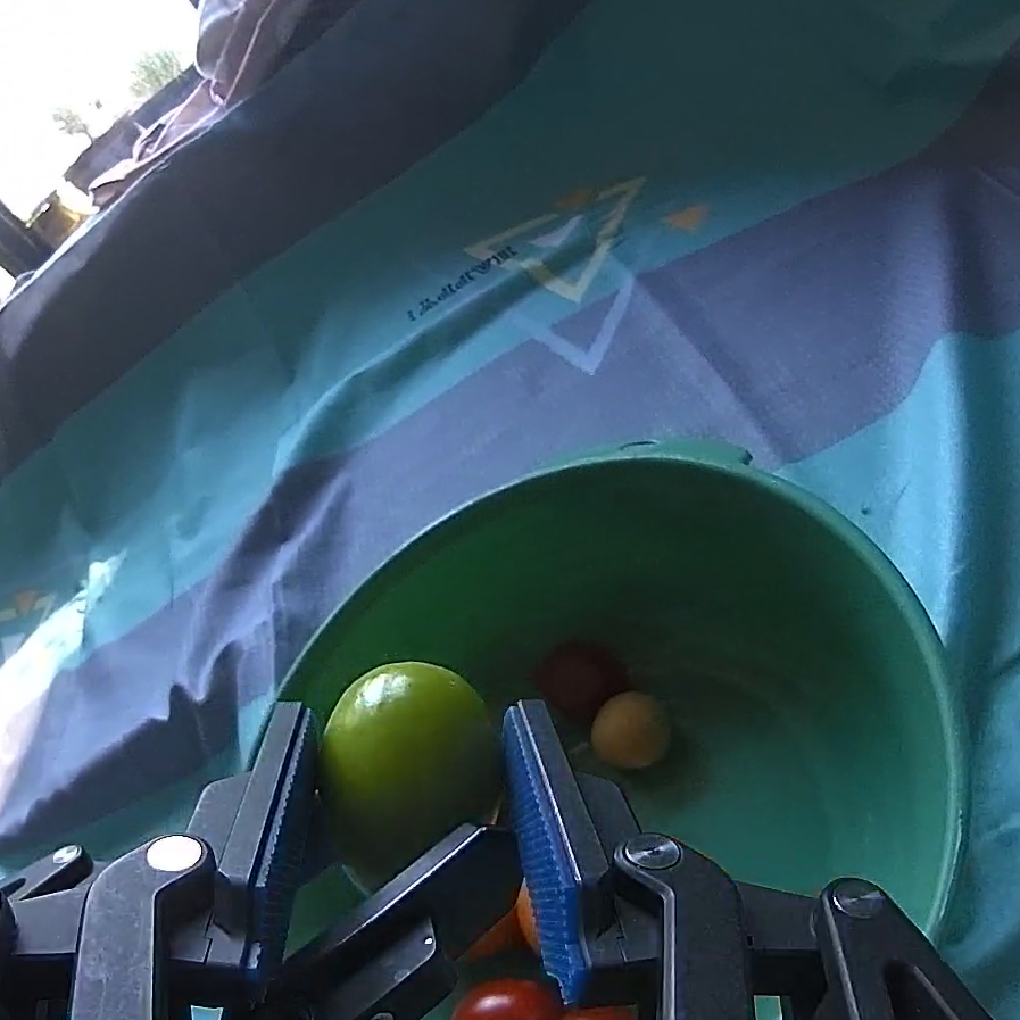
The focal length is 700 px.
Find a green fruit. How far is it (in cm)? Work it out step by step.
Position in the image: (409, 759)
Edges: (324, 810), (484, 707)
Size in the image = √((484 − 324)² + (810 − 707)²) = 190 px
Physical size ≈ 3.2 cm
Depth = focal length × physical size / size in the image = 700 × 3.2 / 190 = 11.8 cm
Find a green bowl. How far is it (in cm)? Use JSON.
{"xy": [795, 662], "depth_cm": 18.4}
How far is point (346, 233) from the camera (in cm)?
52.4
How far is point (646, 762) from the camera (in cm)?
21.0
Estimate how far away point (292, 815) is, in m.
0.10
